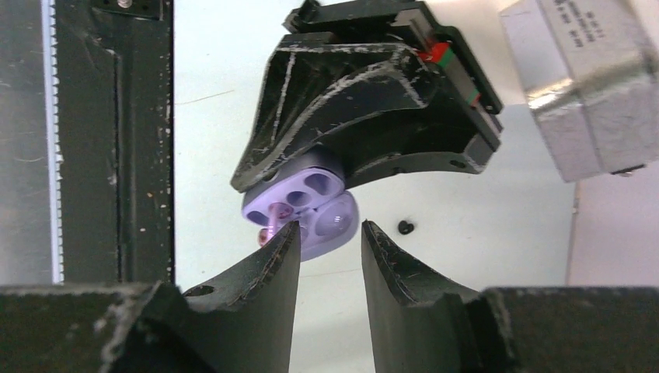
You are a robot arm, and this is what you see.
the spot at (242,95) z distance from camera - 0.443 meters
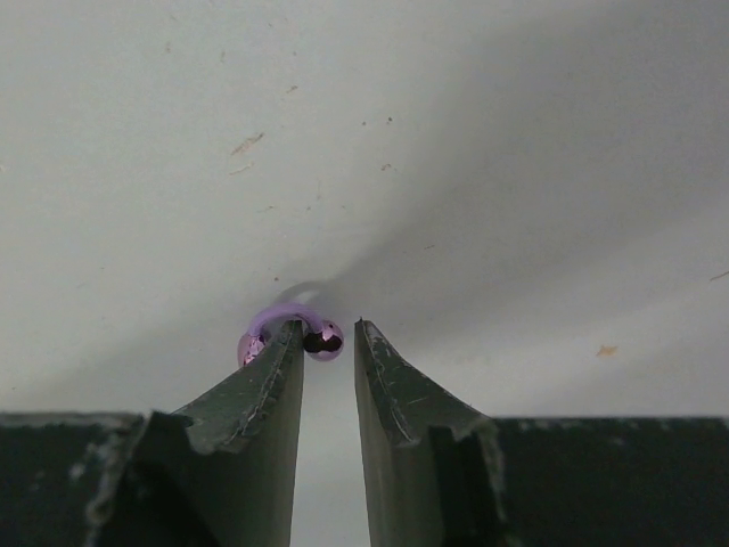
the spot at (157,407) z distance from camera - 0.153 meters
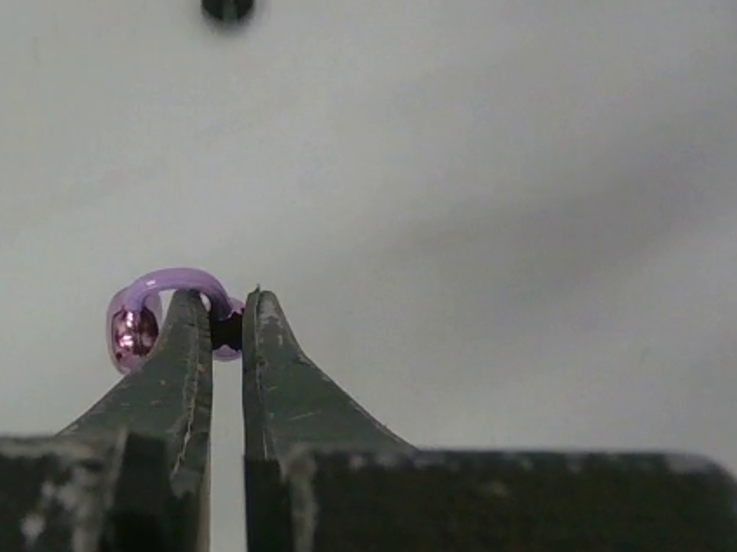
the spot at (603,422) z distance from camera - 0.447 meters
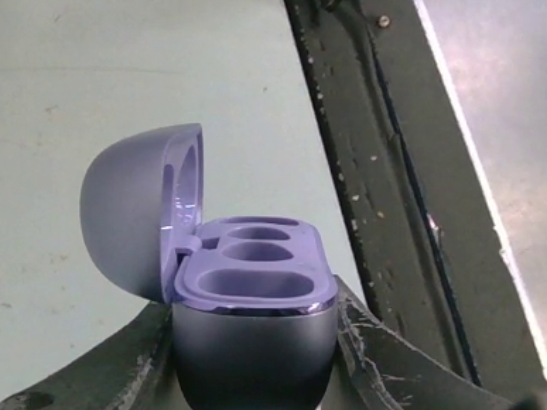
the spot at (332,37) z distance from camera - 0.485 meters
